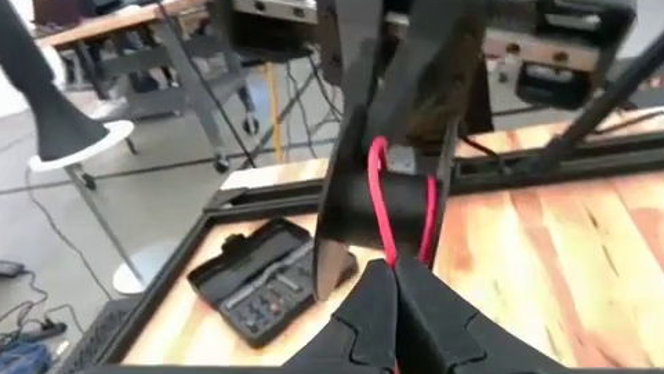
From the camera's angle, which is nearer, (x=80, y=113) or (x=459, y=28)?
(x=459, y=28)

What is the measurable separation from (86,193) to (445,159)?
7.036 ft

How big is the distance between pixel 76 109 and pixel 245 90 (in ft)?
5.396

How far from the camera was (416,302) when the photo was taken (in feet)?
0.256

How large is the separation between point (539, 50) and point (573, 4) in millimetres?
22

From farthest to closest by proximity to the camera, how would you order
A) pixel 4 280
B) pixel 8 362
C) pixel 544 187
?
pixel 4 280
pixel 8 362
pixel 544 187

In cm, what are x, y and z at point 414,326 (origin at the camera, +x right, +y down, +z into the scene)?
(1.5, 2.5, 7.8)

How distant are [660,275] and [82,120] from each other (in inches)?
74.66

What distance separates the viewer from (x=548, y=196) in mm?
565

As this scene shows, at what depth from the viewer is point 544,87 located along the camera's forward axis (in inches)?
8.40

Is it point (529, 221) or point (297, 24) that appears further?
point (529, 221)

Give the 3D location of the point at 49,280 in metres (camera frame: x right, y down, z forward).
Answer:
(-1.399, 0.467, 2.257)

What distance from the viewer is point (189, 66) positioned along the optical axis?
2.689 meters

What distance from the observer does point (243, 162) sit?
2.857m

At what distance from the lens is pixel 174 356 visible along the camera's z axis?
503mm

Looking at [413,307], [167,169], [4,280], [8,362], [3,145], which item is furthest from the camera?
[3,145]

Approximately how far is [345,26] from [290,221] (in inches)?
18.94

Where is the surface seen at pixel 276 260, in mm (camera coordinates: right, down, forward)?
(-70, 94, 576)

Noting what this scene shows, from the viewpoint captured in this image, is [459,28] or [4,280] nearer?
[459,28]

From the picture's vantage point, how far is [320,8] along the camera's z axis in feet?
0.642

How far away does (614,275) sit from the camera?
42.9 centimetres

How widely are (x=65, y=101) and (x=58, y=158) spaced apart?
0.221m

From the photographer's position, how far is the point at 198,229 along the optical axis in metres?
0.703
